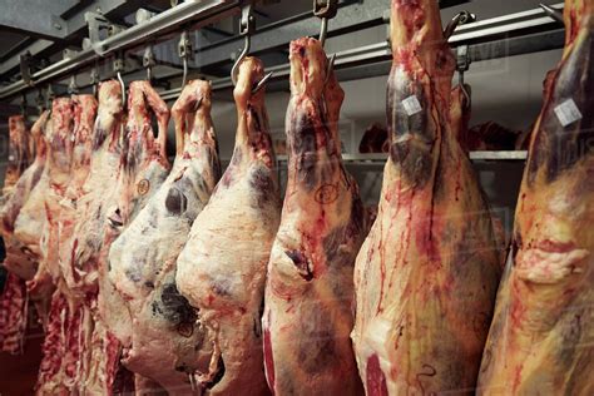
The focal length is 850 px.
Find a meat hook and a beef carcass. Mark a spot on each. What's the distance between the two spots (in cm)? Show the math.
Meat hook: pixel (247, 33), depth ≈ 241.2 cm
Beef carcass: pixel (162, 248), depth ≈ 255.7 cm
Offset across the image ≈ 67.7 cm
Depth offset = 255.7 − 241.2 = 14.5 cm
Straight-line distance = √(offset across the image² + depth offset²) = √(67.7² + 14.5²) = 69.2 cm
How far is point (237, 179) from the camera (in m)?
2.403
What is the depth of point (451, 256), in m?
1.937
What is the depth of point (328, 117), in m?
2.231
